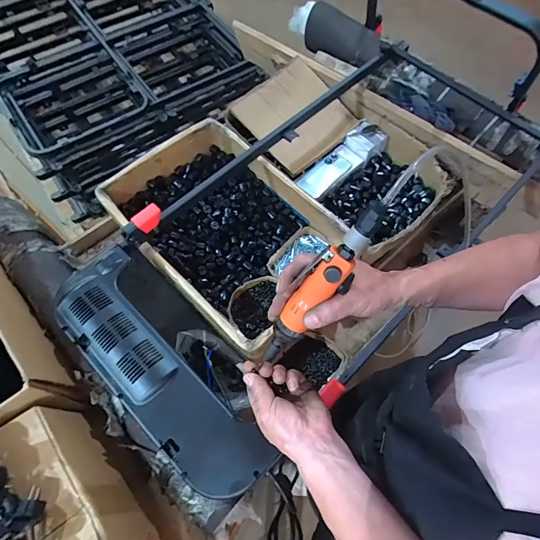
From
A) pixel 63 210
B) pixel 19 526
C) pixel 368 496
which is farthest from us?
pixel 63 210

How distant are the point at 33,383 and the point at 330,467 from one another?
46.1 centimetres

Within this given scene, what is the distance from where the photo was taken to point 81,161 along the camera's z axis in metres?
1.557

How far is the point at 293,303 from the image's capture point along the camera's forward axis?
44.1 centimetres

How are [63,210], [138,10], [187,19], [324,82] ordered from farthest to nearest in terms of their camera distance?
[138,10] > [187,19] > [63,210] > [324,82]

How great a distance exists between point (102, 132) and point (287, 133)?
3.366 feet

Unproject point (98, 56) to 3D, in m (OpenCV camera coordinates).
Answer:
(-0.855, -1.069, 1.909)

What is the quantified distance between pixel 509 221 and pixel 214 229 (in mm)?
768

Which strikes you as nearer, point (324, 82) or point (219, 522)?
point (219, 522)

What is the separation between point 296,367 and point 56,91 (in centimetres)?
178.7

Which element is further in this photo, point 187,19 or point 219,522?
point 187,19

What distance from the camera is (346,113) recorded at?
3.309 feet

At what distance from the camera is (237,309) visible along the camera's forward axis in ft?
2.686

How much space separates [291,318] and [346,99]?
0.778m

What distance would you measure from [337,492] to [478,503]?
190 millimetres

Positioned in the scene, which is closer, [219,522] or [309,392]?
[309,392]

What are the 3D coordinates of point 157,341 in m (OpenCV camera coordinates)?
(-0.190, 0.122, 0.617)

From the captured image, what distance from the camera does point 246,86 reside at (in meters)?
1.809

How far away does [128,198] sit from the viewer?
895 millimetres

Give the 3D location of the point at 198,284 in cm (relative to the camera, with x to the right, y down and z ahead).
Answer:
(-16.3, 3.5, 84.6)

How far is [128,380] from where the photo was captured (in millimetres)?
585

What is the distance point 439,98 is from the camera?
0.900 metres

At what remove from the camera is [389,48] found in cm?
95.1
